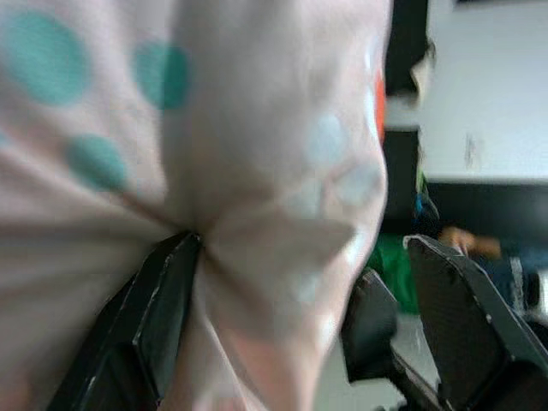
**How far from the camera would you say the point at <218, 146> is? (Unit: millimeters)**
Depth: 90 mm.

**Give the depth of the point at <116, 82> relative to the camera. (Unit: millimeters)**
It's roughly 72 mm from the lens.

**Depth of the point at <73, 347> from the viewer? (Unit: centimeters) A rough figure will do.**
Depth: 8 cm.

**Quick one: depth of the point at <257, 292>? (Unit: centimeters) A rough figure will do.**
Estimated at 10 cm.

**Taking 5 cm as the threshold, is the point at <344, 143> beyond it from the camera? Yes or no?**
Yes.

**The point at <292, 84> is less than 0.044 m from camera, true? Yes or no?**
No.

